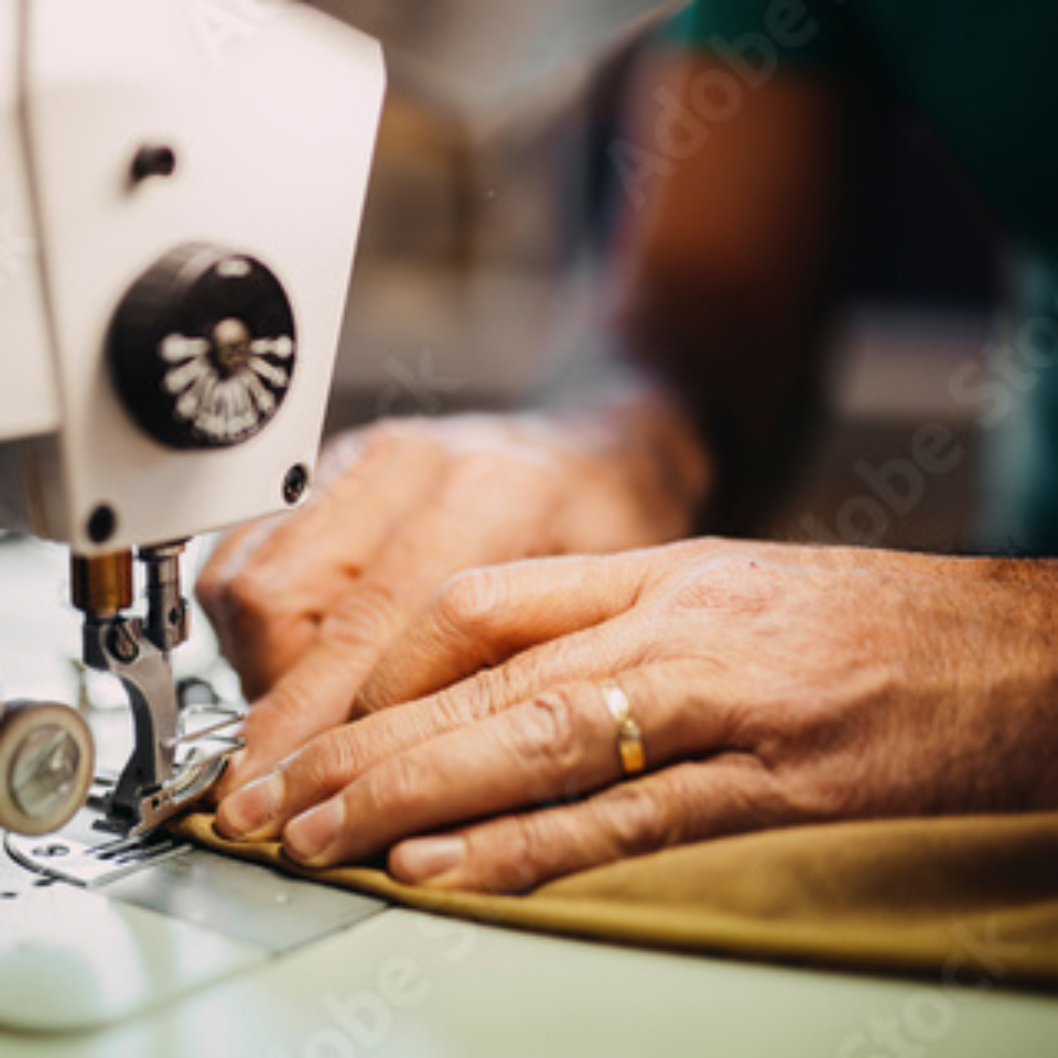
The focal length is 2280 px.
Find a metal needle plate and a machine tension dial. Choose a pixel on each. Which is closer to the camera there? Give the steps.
Metal needle plate: pixel (90, 857), depth: about 48.2 cm
Machine tension dial: pixel (203, 348), depth: about 43.1 cm
Compare the depths: 43.1 < 48.2
Answer: machine tension dial
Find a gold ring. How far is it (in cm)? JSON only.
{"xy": [623, 729], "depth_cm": 45.8}
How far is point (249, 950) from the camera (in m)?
0.444
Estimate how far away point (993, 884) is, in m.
0.432
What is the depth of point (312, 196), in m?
0.458
